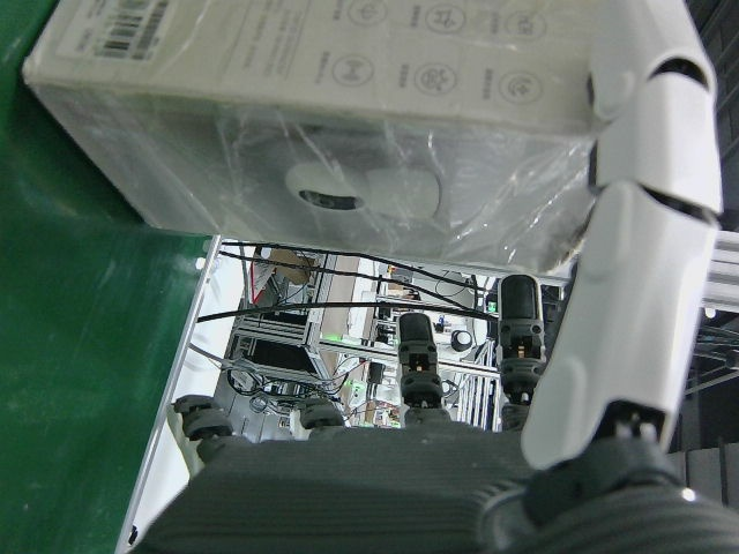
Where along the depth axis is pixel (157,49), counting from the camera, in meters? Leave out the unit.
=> 0.125
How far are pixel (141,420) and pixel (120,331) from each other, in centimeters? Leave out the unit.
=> 5.5
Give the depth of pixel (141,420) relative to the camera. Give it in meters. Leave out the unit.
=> 0.240
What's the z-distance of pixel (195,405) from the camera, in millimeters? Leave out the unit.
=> 181
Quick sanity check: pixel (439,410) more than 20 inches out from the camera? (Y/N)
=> N
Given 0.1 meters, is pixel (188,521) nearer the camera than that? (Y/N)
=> Y
